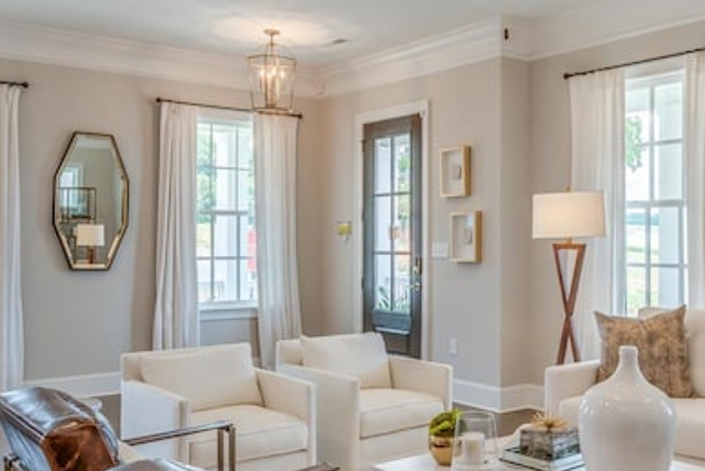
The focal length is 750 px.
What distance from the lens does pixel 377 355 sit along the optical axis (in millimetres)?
4653

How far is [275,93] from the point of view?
5931 mm

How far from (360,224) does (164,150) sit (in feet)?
6.23

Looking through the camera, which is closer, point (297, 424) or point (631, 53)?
point (297, 424)

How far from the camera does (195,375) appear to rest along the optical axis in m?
4.03

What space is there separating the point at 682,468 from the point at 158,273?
503 centimetres

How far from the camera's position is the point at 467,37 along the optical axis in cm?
605

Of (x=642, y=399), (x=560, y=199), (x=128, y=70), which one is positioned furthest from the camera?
(x=128, y=70)

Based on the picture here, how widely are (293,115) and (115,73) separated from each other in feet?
5.28

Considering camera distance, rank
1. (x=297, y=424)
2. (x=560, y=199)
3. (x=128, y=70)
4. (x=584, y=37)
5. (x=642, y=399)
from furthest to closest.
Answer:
(x=128, y=70)
(x=584, y=37)
(x=560, y=199)
(x=297, y=424)
(x=642, y=399)

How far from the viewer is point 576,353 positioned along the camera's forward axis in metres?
5.03

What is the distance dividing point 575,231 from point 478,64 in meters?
1.98

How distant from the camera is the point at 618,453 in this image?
247 centimetres

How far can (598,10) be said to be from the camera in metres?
5.41

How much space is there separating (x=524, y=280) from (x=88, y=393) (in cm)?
375

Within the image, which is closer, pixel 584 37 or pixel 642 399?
pixel 642 399

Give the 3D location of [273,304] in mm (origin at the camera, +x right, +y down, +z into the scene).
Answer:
(-749, 666, 7372)

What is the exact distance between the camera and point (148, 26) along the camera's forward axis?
6.24m

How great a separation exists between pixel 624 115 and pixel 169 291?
4115mm

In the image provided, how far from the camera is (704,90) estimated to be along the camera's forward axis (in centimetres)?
470

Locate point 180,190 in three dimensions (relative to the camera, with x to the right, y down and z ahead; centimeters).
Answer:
(-152, -41, 694)

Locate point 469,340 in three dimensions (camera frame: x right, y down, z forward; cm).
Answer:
(95, 86, 606)
